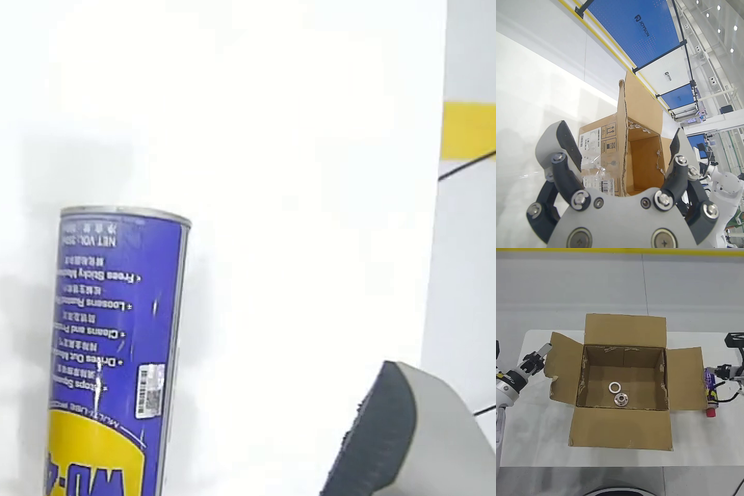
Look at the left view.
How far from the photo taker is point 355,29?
33.2cm

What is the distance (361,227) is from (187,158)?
0.112m

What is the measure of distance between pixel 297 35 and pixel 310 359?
19.1cm

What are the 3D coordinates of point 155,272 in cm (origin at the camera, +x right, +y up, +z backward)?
(-4.2, -1.5, -23.5)

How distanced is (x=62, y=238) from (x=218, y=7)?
6.54 inches

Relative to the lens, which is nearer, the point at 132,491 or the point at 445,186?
the point at 132,491

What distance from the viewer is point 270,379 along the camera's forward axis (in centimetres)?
30.9

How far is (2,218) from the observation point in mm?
278

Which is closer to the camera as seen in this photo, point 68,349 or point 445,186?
point 68,349

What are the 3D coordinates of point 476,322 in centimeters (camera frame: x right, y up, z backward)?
(42.9, -15.2, -102.9)

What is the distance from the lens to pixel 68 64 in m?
0.292

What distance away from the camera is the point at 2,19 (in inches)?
11.21

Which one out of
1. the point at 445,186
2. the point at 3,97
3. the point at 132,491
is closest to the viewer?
the point at 132,491

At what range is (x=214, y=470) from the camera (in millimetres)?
296

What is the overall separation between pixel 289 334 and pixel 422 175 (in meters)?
0.125

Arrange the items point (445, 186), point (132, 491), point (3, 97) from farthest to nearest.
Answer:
1. point (445, 186)
2. point (3, 97)
3. point (132, 491)

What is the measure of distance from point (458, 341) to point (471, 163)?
0.331 metres

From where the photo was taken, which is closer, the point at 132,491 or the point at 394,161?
the point at 132,491

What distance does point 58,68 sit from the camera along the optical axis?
0.952ft

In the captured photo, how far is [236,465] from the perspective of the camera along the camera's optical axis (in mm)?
300

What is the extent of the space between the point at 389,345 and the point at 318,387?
0.051 meters

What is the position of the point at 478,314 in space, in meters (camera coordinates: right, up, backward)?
(0.430, -0.139, -1.031)

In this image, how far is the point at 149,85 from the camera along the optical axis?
302 millimetres
